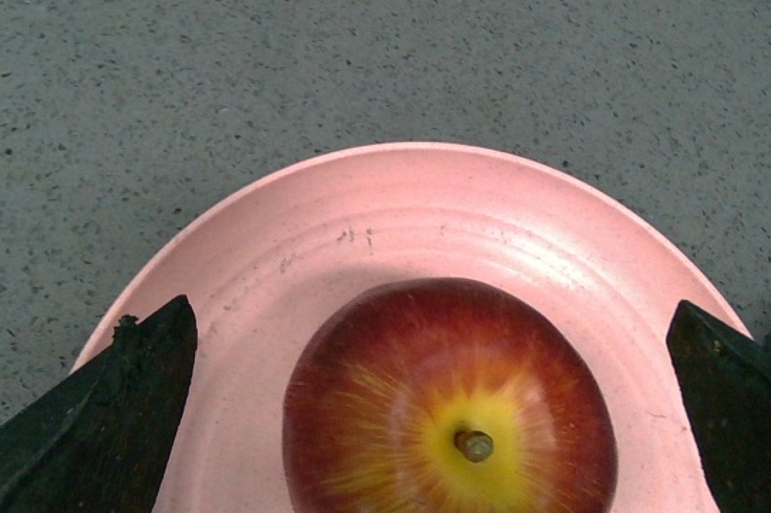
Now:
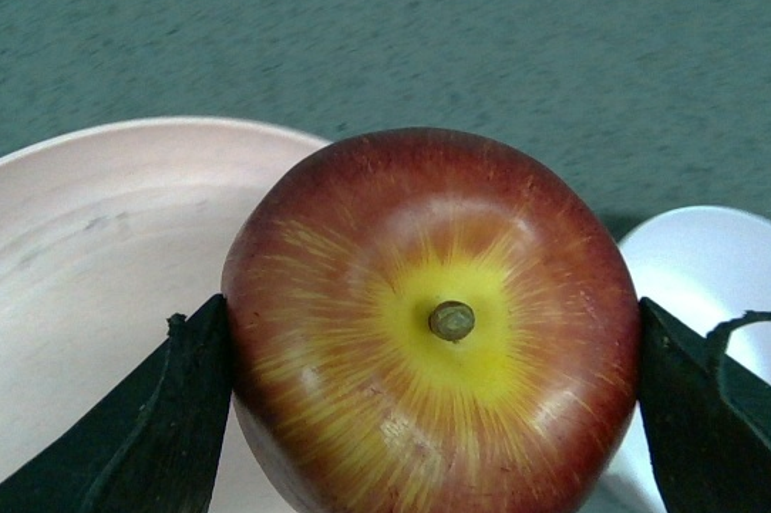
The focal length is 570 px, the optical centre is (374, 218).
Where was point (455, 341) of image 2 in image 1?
moved
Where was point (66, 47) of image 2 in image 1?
[312, 64]
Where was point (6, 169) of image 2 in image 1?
[288, 178]
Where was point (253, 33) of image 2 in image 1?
[481, 63]
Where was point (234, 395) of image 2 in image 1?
on the gripper
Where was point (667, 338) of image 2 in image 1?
on the gripper
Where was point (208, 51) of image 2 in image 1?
[439, 78]
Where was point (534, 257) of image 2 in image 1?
moved
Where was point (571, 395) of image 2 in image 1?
moved
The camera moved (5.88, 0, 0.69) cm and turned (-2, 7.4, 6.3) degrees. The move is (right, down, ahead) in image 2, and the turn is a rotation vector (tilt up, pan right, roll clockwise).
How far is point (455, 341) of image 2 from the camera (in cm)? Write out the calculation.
Same point in image 1: it moved, so can't triangulate
Estimated depth ≈ 8.7 cm
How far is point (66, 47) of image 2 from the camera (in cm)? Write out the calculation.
Same point in image 1: (312, 64)
Lens distortion: small
With the camera's turn undone = (312, 64) rotated by (2, -7.4, -6.3) degrees = (217, 50)
Shift in x = 217 - 66 = 151 px
Pixels from centre = 217 - 374 = -157 px
Depth = (focal length * move right - pixels from centre * move ahead) / shift = (570 * 5.88 - (-157) * 0.69) / 151 = (3351.6 - (-108.33)) / 151 = 3459.93 / 151 = 22.9 cm
